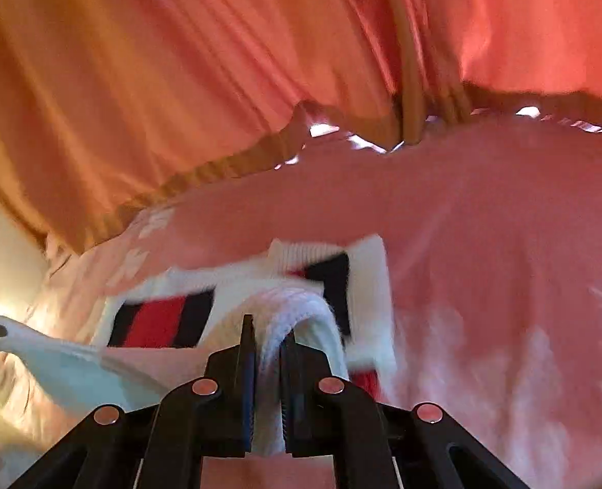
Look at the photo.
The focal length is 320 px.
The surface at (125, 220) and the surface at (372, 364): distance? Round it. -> 27 in
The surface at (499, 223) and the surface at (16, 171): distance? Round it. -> 39 in
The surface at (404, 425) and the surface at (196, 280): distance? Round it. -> 18 in
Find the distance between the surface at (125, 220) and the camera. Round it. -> 29 in
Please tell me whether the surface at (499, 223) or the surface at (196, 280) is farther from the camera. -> the surface at (196, 280)
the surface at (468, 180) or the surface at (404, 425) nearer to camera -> the surface at (404, 425)
